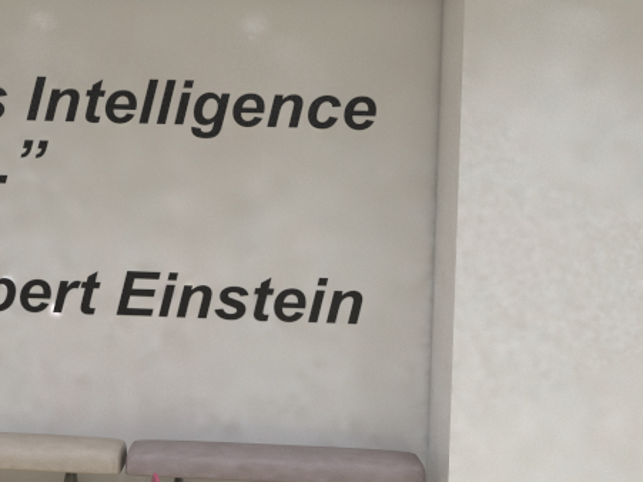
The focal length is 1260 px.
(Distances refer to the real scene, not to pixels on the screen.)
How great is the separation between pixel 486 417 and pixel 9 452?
287cm

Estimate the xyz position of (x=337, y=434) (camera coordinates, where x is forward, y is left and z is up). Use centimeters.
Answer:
(831, -10, -125)

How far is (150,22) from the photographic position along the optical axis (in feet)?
26.9

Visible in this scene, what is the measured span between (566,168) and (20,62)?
3.51 m

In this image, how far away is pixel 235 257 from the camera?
27.1 feet

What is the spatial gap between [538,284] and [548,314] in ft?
0.59

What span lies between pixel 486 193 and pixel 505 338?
2.78 ft

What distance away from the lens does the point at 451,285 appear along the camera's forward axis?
761 centimetres

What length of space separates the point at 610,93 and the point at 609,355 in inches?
59.2

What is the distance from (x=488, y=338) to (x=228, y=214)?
1876 millimetres

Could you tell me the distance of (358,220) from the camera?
8.29m

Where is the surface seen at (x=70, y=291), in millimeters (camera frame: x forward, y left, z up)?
(8197, 1645, -335)

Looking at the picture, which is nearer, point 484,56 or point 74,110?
point 484,56

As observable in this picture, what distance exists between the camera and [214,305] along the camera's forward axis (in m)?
8.25

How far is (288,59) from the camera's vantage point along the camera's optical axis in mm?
8241

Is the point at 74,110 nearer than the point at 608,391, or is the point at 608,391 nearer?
the point at 608,391

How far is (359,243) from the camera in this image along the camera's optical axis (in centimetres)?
829

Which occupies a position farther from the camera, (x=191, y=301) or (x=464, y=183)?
(x=191, y=301)

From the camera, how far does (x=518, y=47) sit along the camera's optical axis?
747 centimetres

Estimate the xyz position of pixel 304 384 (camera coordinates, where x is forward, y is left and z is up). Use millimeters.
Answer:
(8299, 116, -932)

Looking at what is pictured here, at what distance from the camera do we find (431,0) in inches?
326
